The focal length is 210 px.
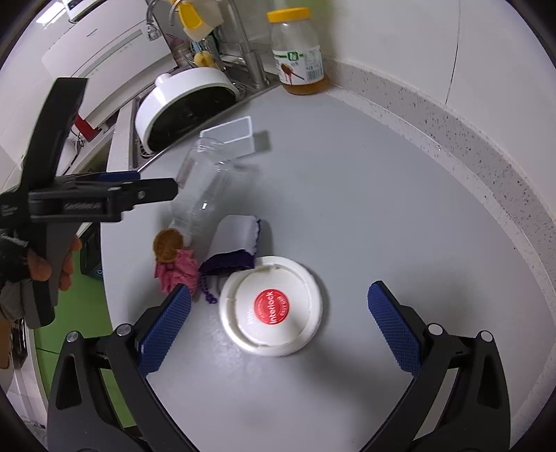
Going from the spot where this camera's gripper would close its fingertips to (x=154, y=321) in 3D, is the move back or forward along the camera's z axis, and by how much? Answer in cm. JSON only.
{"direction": "back", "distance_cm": 5.6}

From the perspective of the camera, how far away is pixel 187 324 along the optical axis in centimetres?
19.8

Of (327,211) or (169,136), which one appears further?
(169,136)

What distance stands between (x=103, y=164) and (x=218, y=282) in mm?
1494

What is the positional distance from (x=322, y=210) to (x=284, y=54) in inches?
10.91

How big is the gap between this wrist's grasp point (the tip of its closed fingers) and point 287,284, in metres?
0.06

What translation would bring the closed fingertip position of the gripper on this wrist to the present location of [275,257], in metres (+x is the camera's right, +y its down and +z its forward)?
(-0.004, -0.007, 0.068)

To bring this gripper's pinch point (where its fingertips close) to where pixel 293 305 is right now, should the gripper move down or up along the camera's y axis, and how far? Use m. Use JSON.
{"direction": "down", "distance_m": 0.034}

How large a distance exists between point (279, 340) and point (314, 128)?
284 mm

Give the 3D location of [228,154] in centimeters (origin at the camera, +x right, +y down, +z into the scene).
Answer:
(-7.0, -10.2, 28.8)

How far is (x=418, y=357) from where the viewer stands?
5.5 cm

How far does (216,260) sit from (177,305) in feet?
0.32

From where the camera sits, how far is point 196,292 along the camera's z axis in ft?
0.70

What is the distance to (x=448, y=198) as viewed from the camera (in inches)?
7.76

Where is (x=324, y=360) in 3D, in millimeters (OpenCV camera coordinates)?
(41, 118, 157)

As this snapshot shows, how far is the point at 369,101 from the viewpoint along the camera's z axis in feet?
1.00

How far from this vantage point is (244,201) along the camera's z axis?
25.8 centimetres

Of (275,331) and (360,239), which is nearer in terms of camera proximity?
(275,331)

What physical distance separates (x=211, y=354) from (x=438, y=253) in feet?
0.83

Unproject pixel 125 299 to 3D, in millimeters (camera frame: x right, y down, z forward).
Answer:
(-211, 102, 228)

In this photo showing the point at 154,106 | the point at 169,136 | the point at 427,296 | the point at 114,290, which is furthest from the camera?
the point at 169,136

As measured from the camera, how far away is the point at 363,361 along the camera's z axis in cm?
14.9

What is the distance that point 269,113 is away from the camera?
341 mm

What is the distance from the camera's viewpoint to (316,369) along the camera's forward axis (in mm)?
155

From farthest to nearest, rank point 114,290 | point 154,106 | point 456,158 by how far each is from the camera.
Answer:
point 154,106 > point 114,290 > point 456,158

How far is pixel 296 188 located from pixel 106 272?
12.73 inches

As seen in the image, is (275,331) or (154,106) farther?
(154,106)
